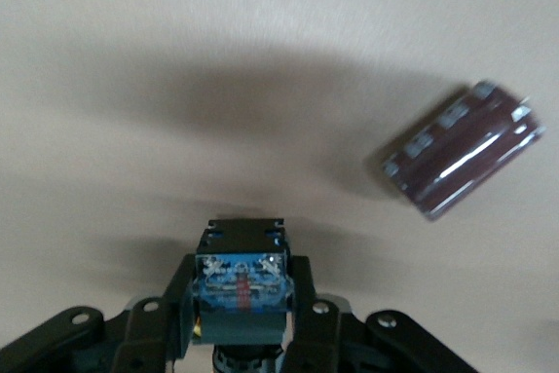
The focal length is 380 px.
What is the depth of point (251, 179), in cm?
16.3
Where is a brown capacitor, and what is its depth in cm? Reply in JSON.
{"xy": [486, 127], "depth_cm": 13.3}
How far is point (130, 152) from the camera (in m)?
0.161
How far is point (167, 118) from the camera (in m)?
0.158
